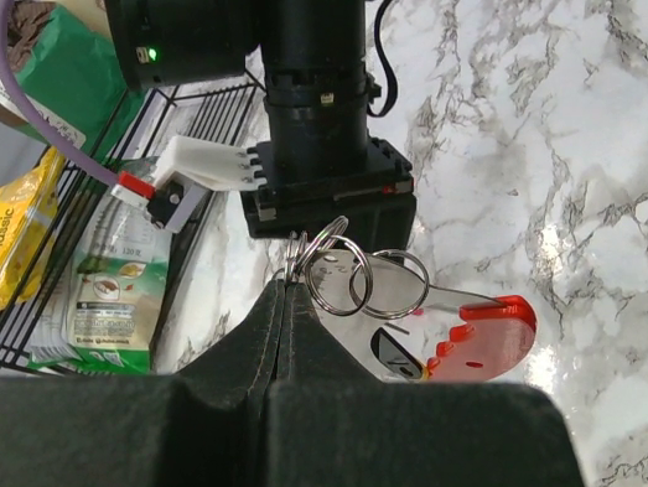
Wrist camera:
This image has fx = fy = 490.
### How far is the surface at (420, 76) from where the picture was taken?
20.6 in

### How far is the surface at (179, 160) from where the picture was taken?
9.9 in

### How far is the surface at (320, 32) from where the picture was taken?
8.5 in

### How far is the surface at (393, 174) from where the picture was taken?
10.7 in

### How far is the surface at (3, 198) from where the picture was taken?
19.6 in

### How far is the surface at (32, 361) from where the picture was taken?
21.3 in

